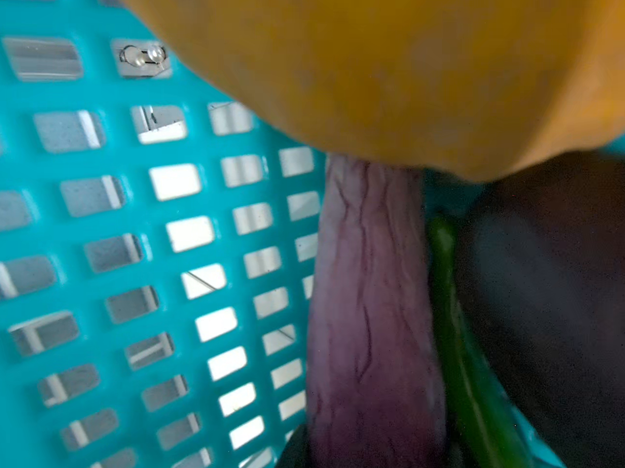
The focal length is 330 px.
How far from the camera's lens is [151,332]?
0.075m

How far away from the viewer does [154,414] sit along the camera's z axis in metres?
0.078

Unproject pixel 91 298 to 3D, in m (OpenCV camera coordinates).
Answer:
(-0.040, 0.012, 0.069)

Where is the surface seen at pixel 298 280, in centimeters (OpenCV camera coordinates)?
(-0.3, 1.2, 8.9)

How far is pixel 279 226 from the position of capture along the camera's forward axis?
85mm

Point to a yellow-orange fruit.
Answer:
(428, 47)

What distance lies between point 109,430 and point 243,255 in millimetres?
42

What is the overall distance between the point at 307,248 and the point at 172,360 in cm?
3.9

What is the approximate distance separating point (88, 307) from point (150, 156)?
0.029 meters

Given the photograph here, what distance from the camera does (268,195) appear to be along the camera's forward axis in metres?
0.082

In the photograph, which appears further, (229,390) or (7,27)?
(229,390)

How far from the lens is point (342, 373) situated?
6.4cm

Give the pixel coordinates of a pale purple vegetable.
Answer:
(371, 324)

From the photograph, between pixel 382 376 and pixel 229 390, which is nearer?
pixel 382 376

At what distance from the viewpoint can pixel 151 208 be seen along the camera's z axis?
7.2cm

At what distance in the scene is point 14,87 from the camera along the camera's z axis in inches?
2.41

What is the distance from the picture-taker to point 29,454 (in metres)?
0.069

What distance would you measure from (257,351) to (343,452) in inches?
1.33
